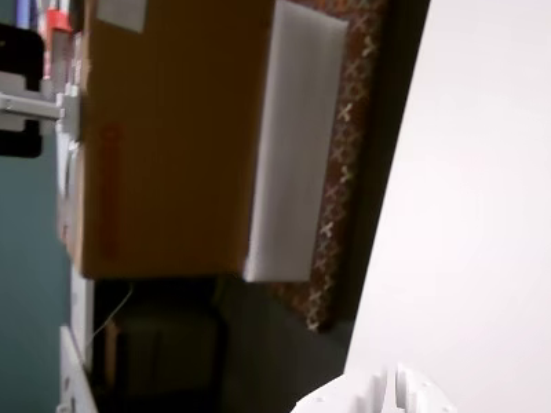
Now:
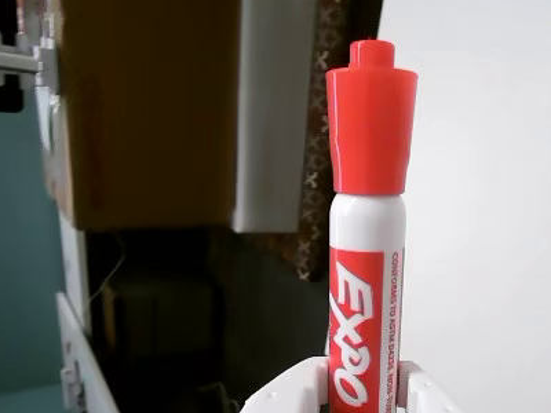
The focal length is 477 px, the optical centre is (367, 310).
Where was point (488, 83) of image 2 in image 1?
[527, 156]
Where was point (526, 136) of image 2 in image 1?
out of view
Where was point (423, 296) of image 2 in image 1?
[448, 369]
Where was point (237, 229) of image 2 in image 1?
[248, 278]
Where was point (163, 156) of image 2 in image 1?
[179, 203]
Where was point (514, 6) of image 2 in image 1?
out of view
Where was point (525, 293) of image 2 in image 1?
out of view
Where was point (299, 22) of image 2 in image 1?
[322, 79]
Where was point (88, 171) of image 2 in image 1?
[103, 216]
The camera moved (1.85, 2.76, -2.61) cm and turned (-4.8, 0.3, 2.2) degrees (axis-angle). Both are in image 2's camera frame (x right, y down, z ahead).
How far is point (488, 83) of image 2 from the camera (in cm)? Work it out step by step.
Same point in image 1: (527, 156)
Lens distortion: small
Without the rotation = (527, 156) rotated by (4.8, -0.3, -2.2) degrees = (522, 105)
Disparity in x = 522 - 488 = 34 px
Pixels from centre = 522 - 367 = 155 px
Depth = (focal length × move right - pixels from centre × move ahead) / disparity = (477 × 1.85 - 155 × (-2.61)) / 34 = (882.45 - (-404.55)) / 34 = 1287 / 34 = 37.9 cm
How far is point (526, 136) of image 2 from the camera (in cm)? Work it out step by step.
Same point in image 1: out of view, so can't triangulate
Depth by eye ≈ 35.4 cm
